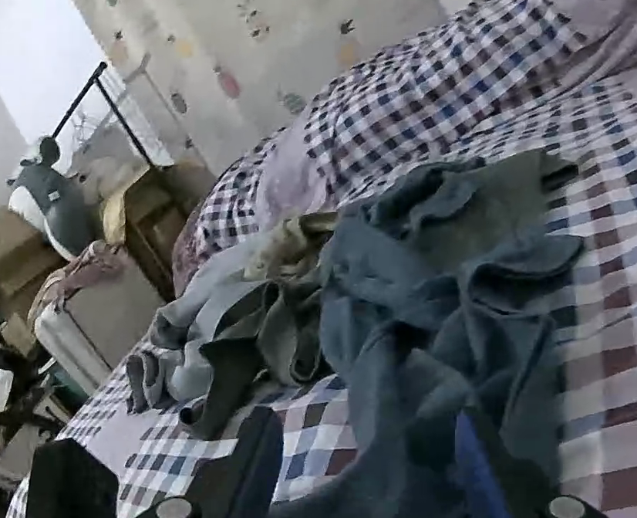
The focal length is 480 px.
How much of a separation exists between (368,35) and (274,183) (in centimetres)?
61.0

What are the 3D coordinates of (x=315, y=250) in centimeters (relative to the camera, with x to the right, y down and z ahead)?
(-0.4, -1.3, 73.8)

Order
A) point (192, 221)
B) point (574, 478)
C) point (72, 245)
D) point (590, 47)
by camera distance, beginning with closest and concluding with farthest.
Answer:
1. point (574, 478)
2. point (590, 47)
3. point (192, 221)
4. point (72, 245)

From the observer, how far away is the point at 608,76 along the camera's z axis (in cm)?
74.6

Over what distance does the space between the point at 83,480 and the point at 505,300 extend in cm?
35.7

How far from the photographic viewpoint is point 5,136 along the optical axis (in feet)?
7.556

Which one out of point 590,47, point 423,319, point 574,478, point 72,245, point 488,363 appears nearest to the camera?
point 574,478

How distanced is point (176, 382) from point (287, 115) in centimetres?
121.3

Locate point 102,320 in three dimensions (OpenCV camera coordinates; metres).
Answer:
(-0.759, 0.201, 1.530)

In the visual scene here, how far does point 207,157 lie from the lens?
186.7cm

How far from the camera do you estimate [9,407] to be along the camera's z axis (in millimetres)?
1536

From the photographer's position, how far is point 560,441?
227 millimetres

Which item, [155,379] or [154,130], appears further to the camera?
[154,130]

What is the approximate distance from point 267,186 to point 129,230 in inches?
32.62

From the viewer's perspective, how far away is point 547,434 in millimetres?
232

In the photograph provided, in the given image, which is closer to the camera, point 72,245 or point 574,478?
point 574,478

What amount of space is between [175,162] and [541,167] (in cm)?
168.2

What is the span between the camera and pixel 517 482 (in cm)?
7.8

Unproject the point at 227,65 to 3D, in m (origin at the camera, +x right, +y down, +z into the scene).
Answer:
(-0.343, -0.704, 1.612)

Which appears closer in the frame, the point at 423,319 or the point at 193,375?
the point at 423,319

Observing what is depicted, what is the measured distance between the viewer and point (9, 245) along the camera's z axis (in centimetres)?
168.2

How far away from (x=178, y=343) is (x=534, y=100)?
0.802 meters

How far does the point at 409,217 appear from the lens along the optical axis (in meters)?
0.541
